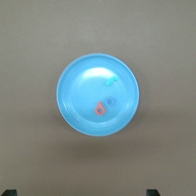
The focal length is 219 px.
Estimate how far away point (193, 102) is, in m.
0.545
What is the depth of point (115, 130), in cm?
53.8
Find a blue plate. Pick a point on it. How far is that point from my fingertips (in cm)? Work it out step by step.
Where the fingertips would meet: at (82, 194), depth: about 16.4 cm
Blue plate: at (78, 98), depth: about 54.5 cm
Forward = object depth - fingertip depth = 54.5 - 16.4 = 38.1 cm
Right of the fingertips: about -3.4 cm
Down from the fingertips: about -9.4 cm
Distance = sqrt(forward^2 + right^2 + down^2) = sqrt(38.1^2 + (-3.4)^2 + (-9.4)^2) = 39.4 cm
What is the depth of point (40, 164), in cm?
58.6
